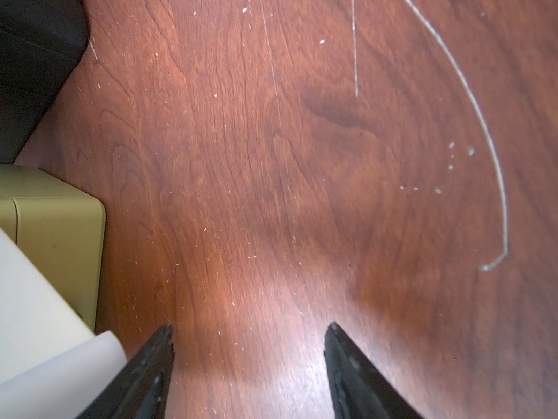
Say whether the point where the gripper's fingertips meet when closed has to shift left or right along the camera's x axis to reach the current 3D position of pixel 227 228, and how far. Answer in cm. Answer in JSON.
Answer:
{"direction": "left", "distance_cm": 2.1}

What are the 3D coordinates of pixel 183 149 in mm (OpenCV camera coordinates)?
(-67, -39, 157)

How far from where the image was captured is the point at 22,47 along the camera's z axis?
0.593ft

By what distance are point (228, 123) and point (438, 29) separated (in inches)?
4.02

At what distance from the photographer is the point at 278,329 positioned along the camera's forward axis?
0.426 feet

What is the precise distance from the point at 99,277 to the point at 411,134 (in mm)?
269

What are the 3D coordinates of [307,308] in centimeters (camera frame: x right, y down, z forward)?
(1.3, 4.7, 12.2)

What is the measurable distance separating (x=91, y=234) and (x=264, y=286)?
172 millimetres

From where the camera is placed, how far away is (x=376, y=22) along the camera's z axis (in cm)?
10.5

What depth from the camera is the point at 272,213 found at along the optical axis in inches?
5.08

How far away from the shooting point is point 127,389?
0.06 m

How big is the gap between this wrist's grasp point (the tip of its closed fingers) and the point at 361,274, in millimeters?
54

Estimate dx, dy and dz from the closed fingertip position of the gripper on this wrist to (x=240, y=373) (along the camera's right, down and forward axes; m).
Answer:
(-0.013, 0.043, 0.047)

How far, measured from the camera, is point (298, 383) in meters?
0.13

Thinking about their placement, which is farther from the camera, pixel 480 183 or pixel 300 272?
pixel 300 272

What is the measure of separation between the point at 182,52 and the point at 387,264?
0.17 m

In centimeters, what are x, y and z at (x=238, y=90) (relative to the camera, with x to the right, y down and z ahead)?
(-2.5, -6.5, 13.6)

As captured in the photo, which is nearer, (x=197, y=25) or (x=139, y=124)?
(x=197, y=25)

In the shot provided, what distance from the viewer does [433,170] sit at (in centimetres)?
9.9

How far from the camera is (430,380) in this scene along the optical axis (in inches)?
4.00

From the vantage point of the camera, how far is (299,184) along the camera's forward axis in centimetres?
12.2

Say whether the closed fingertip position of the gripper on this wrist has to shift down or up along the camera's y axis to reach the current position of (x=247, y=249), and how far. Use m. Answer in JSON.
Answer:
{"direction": "up", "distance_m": 0.028}

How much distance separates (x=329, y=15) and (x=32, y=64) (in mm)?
279

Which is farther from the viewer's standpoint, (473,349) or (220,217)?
(220,217)

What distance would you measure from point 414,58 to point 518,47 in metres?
0.03

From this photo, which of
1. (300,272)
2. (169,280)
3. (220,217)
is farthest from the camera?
(169,280)

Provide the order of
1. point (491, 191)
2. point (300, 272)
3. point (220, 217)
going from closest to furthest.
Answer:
point (491, 191)
point (300, 272)
point (220, 217)
